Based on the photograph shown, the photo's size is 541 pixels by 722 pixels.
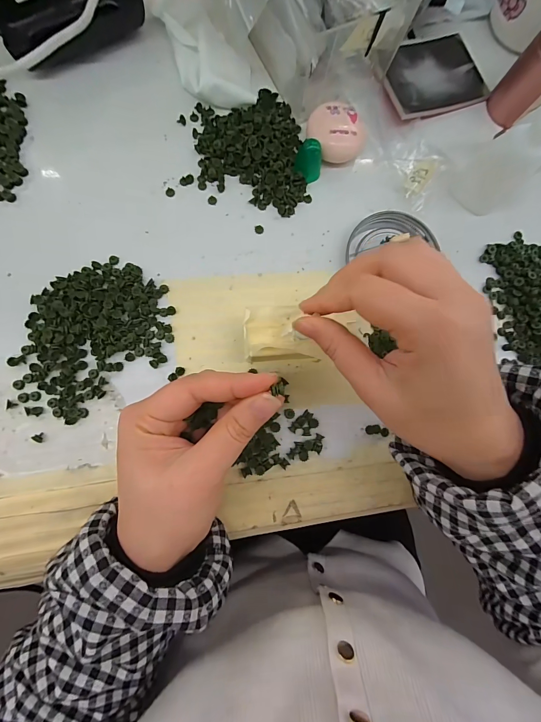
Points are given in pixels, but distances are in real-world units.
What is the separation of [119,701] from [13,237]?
33.4 cm

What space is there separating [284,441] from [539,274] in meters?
0.258

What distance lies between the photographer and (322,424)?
0.829ft

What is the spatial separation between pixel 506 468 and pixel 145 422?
7.27 inches

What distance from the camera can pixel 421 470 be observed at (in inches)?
7.22

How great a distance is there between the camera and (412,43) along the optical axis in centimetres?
30.2

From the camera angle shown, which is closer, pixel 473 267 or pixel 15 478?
pixel 15 478

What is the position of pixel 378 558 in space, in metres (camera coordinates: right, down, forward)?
(0.118, 0.216, 0.354)

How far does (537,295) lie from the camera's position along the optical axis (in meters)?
0.268

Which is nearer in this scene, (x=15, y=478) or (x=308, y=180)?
(x=15, y=478)

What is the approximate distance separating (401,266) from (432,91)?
0.243m

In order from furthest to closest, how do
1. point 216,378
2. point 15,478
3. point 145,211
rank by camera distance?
1. point 145,211
2. point 15,478
3. point 216,378

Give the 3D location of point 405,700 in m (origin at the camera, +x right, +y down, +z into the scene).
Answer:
(0.073, 0.183, 0.174)

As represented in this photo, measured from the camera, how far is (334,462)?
250 mm

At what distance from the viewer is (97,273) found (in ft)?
0.813

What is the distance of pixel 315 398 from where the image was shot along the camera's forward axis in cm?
25.4

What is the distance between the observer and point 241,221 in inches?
10.54

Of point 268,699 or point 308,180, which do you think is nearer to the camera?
point 268,699

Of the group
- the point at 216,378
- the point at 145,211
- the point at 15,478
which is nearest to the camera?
the point at 216,378

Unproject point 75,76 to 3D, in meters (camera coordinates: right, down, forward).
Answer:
(-0.161, -0.235, 0.268)

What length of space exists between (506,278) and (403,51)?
8.93 inches

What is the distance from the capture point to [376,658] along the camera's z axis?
196 mm

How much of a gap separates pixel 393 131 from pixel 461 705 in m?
0.401
